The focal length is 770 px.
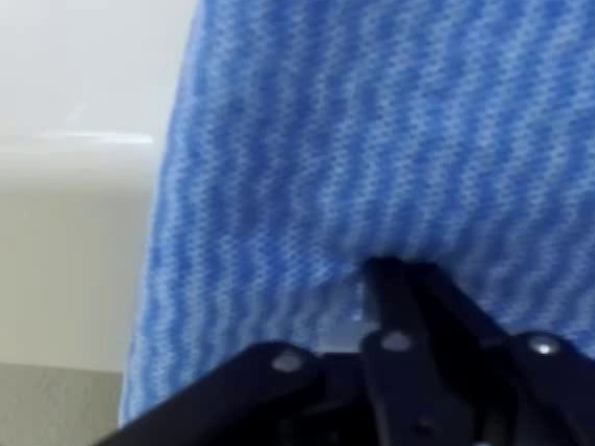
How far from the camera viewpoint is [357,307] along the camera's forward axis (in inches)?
6.75

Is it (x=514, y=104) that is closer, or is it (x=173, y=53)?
(x=514, y=104)

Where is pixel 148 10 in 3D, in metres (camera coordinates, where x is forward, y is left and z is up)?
(0.201, 0.039, 0.056)

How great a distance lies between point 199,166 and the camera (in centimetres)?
15.0

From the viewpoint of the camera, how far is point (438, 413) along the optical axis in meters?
0.10

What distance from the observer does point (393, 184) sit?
6.12 inches

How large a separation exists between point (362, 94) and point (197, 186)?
0.122ft

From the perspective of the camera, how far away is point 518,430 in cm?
11.1

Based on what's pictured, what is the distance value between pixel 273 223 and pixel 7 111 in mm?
73

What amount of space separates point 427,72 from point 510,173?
0.03m

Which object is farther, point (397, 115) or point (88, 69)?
point (88, 69)

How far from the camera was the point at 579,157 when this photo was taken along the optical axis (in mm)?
152

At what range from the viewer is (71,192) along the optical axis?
0.18 metres

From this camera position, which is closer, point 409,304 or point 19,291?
point 409,304

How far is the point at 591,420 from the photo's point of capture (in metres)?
0.10

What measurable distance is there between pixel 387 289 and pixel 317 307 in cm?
2.2

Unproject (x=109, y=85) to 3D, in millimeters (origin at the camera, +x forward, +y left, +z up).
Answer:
(185, 46, 33)
